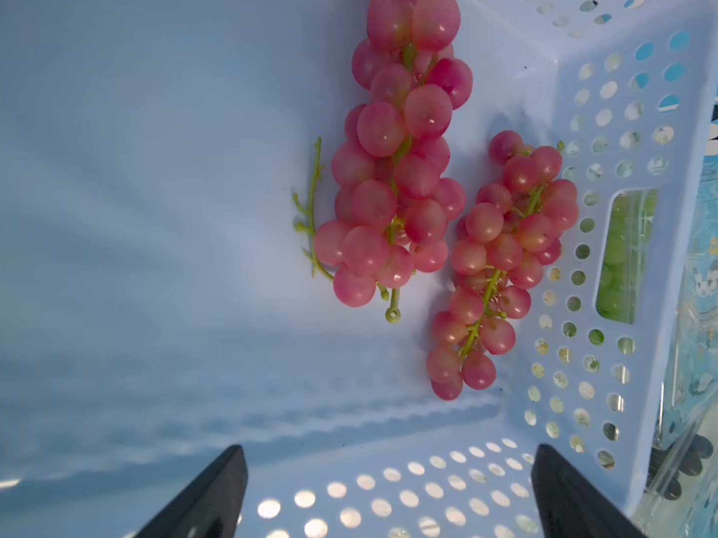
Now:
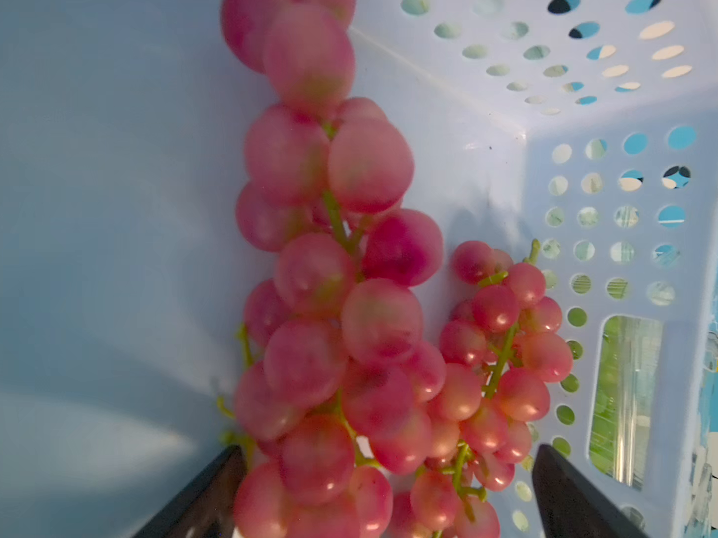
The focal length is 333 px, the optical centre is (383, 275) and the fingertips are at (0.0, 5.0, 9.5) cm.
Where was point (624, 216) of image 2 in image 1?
[633, 110]
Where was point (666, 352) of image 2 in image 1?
[659, 210]
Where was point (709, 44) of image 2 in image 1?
out of view
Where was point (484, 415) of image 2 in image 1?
[506, 244]
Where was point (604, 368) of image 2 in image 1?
[613, 247]
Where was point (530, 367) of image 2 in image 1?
[543, 218]
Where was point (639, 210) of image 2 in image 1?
[644, 104]
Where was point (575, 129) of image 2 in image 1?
[597, 49]
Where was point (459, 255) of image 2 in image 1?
[496, 141]
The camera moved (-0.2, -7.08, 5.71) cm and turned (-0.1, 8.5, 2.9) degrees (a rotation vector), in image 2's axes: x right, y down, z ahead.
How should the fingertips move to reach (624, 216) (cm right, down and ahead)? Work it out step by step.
Match in image 1: (633, 110)
Lens distortion: small, but non-square pixels can throw off triangulation
Depth by eye ≈ 15.8 cm
Right of the camera ≈ 11.4 cm
Down from the camera ≈ -2.6 cm
Offset = (right, down, depth) − fingertips = (11.4, -2.6, 15.8) − (0.0, 5.0, 9.5) = (11.4, -7.6, 6.3) cm
Between the fingers? no
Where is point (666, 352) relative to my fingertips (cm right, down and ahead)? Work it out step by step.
Match in image 1: (659, 210)
Lens distortion: small
Corrected for the turn = (659, 210) rotated by (0.1, -8.5, -2.9) degrees = (581, 205)
Shift in y = 205 − 352 = -147 px
Pixels from centre = 205 − 275 = -70 px
Depth = (focal length × move down − pixels from centre × move ahead) ÷ shift = (333 × (-7.08) − (-70) × 5.71) ÷ (-147) = (-2357.64 − (-399.7)) ÷ (-147) = -1957.94 ÷ (-147) = 13.3 cm
Right of the camera ≈ 11.3 cm
Down from the camera ≈ 2.9 cm
Offset = (right, down, depth) − fingertips = (11.3, 2.9, 13.3) − (0.0, 5.0, 9.5) = (11.3, -2.1, 3.8) cm
Between the fingers? no
